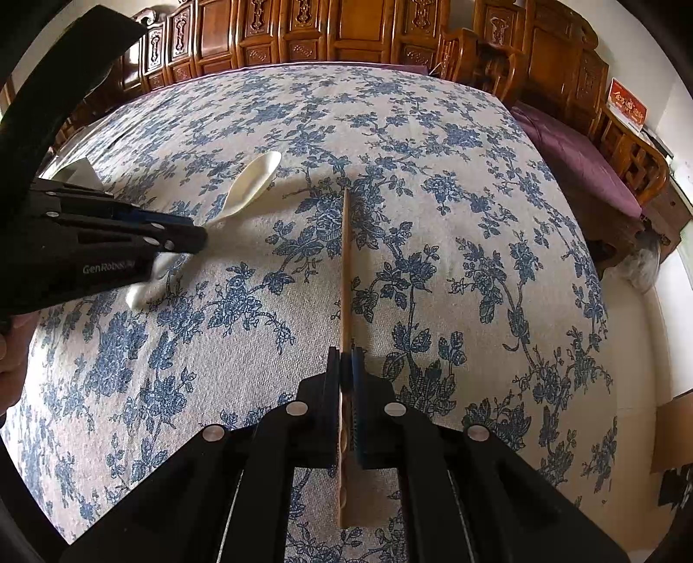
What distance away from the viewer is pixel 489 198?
0.636ft

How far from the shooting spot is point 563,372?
12.2 cm

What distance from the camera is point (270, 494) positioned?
0.048 meters

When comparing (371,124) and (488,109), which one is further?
(488,109)

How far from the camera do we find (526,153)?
250mm

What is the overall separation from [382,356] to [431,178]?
0.507 feet

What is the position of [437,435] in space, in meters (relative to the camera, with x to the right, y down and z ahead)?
(0.027, 0.042, 0.067)

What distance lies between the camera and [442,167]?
0.693 feet

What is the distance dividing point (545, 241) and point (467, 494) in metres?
0.207

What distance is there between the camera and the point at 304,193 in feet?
0.619

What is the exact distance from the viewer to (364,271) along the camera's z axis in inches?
6.11

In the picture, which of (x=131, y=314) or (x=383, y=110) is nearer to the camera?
(x=131, y=314)

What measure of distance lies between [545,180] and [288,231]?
28.7 cm

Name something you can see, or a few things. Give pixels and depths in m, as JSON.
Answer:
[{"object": "thin wooden chopstick", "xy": [345, 259], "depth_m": 0.156}]

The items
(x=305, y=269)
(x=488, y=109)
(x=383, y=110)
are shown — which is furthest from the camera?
(x=488, y=109)

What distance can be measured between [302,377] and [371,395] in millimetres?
46

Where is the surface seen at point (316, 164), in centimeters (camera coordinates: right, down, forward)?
(-2.4, -10.8, 20.7)

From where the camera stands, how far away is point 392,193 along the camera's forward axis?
0.190 metres
